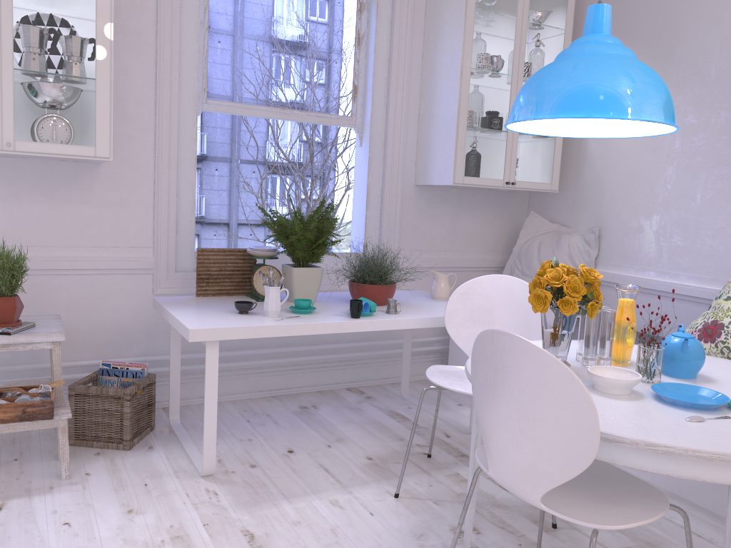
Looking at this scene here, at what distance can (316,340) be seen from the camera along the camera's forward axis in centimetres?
374

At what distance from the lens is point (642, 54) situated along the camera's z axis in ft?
11.7

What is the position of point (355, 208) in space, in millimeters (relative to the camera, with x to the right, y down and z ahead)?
(-64, -407, 3944)

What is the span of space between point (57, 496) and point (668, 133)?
8.25 ft

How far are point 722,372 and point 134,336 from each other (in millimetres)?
2626

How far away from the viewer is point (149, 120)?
3.14 meters

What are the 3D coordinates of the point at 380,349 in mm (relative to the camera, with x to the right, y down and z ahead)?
(92, 475, 3959)

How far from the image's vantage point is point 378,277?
3.08 metres

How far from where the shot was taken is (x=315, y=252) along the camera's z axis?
304 cm

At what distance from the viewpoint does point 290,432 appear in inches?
119

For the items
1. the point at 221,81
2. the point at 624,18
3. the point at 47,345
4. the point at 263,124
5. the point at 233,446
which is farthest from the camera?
the point at 263,124

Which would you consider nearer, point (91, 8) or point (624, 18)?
point (91, 8)

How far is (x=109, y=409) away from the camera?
2.72 metres

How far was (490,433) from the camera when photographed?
1.58 meters

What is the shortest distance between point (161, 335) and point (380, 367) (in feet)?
4.46

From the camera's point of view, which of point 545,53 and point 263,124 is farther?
point 263,124

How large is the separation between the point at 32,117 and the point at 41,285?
2.78 ft

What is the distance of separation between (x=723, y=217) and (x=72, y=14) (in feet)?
10.3

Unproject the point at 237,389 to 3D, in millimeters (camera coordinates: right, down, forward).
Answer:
(-711, 644, 3512)

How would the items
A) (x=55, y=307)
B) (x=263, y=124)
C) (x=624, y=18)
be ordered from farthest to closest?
1. (x=263, y=124)
2. (x=624, y=18)
3. (x=55, y=307)

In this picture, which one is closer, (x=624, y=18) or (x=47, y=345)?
(x=47, y=345)

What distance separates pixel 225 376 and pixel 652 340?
2295 mm

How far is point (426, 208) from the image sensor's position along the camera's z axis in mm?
3987
